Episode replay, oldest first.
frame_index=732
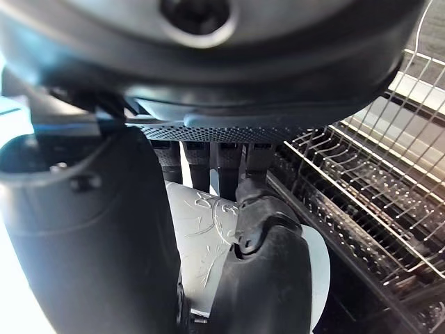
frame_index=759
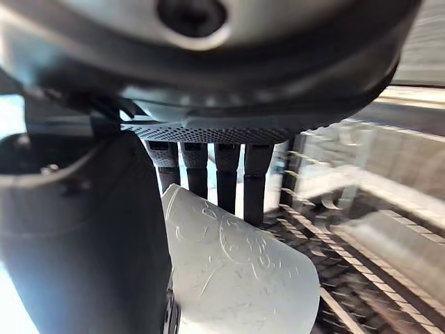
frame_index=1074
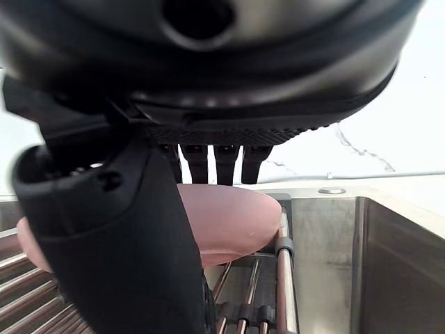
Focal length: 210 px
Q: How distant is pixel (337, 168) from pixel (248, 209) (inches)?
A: 13.2 inches
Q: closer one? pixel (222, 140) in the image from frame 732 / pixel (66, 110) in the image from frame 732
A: Pixel (66, 110) in the image from frame 732
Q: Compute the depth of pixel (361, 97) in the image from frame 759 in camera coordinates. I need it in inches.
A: 2.3 inches
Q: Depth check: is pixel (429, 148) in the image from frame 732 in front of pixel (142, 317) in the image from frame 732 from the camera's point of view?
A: No
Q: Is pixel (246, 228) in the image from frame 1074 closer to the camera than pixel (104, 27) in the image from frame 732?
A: No
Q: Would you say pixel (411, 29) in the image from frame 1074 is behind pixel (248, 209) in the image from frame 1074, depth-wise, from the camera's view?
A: No
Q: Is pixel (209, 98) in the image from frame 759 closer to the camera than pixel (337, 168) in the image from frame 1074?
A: Yes
